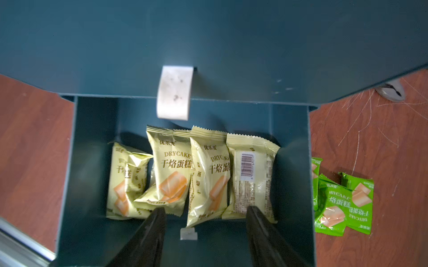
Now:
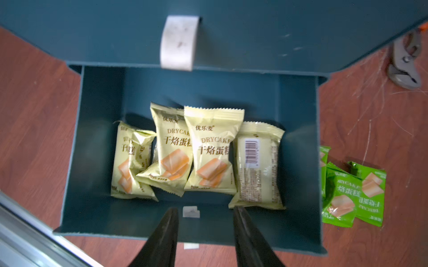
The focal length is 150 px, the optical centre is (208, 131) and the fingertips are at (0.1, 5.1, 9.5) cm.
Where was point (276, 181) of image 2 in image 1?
[269, 195]
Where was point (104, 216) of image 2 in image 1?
[101, 241]
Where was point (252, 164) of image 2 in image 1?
[247, 177]
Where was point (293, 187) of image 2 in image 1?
[286, 200]
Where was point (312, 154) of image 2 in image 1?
[305, 169]
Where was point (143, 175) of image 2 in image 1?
[141, 201]
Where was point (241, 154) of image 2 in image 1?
[237, 167]
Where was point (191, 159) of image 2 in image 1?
[189, 180]
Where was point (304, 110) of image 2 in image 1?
[297, 130]
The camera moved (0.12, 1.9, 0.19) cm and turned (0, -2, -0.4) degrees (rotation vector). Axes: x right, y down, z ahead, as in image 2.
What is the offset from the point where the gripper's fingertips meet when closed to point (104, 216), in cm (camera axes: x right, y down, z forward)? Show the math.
Same point in image 1: (101, 241)
Lens distortion: small, but non-square pixels can throw off triangulation
Depth by eye ≈ 12.3 cm
Right of the camera ≈ -8.5 cm
Down from the camera ≈ 6.5 cm
Offset = (right, down, depth) − fingertips = (-8.5, 6.5, 12.3) − (0.1, 5.1, 9.5) = (-8.6, 1.4, 2.8) cm
Is that point where the fingertips would close? no
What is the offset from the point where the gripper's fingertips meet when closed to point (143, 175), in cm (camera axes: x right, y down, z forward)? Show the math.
Same point in image 1: (141, 201)
Lens distortion: small, but non-square pixels can throw off triangulation
Depth by eye ≈ 13.8 cm
Right of the camera ≈ -6.0 cm
Down from the camera ≈ 3.8 cm
Offset = (right, down, depth) − fingertips = (-6.0, 3.8, 13.8) − (0.1, 5.1, 9.5) = (-6.1, -1.3, 4.3) cm
Is that point where the fingertips would close? no
